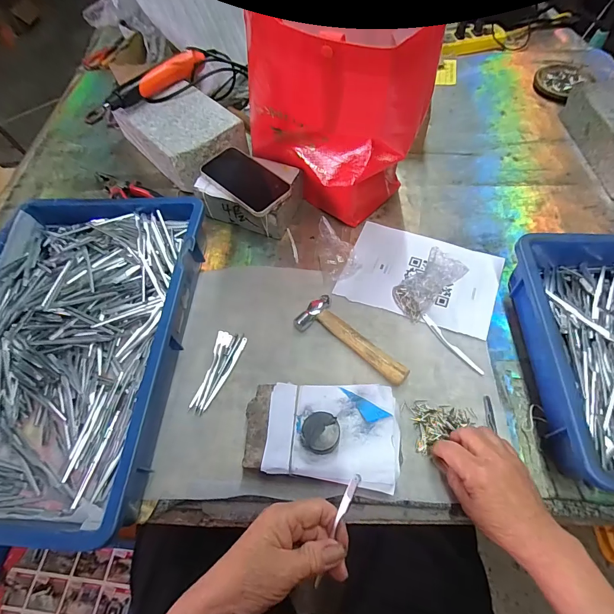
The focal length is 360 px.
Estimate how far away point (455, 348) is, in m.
0.46
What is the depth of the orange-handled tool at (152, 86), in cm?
64.2
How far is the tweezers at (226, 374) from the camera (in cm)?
46.2
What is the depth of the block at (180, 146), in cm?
64.9
